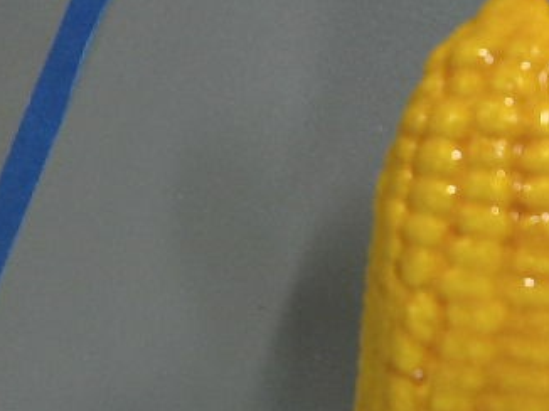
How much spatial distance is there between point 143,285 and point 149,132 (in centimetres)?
4.0

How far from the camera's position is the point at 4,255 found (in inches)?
8.47

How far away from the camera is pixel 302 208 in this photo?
0.201m

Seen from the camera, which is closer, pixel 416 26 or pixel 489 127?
pixel 489 127

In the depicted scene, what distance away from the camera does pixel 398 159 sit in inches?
4.73

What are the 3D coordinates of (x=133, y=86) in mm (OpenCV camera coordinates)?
(-36, -31, 205)

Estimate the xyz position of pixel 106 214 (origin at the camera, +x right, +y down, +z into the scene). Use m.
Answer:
(-0.043, 0.002, 0.210)

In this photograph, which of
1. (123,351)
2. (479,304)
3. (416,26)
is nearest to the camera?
(479,304)

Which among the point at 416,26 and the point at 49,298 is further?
the point at 49,298

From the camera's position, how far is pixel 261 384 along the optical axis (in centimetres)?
20.7

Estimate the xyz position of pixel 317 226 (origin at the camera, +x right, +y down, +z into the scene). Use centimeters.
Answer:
(1.1, 0.5, 20.1)

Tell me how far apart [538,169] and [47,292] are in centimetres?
14.5

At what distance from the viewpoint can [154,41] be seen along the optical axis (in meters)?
0.203

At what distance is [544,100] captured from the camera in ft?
0.367

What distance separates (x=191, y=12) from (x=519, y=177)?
115mm

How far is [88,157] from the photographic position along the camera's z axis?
20.9 centimetres

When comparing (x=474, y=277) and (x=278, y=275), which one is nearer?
(x=474, y=277)

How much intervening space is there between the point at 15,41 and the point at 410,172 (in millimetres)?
131

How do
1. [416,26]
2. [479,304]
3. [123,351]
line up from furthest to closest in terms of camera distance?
1. [123,351]
2. [416,26]
3. [479,304]

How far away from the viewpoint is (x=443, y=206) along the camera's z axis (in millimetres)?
115

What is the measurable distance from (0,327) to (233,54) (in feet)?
0.312

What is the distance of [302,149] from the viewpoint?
0.200 metres
